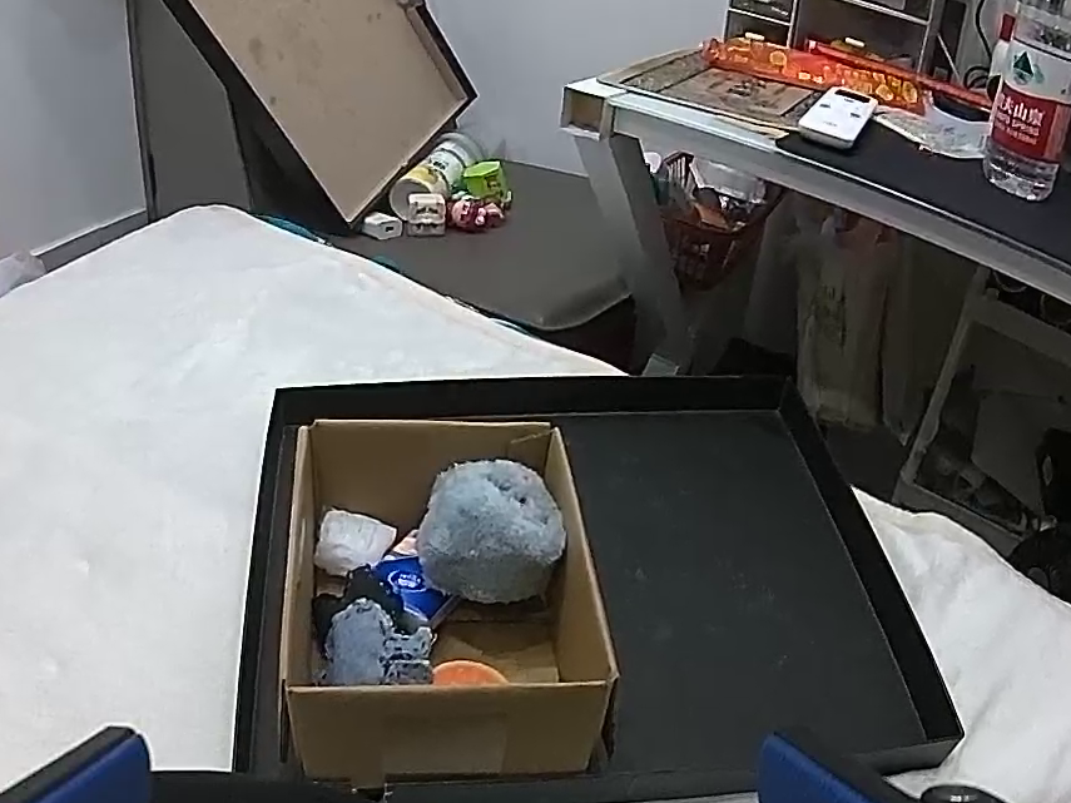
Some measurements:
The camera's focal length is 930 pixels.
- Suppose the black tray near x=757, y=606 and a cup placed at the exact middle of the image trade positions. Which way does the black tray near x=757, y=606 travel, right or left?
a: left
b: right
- a
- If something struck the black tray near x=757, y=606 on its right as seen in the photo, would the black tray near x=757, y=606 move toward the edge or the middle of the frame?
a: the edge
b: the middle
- b
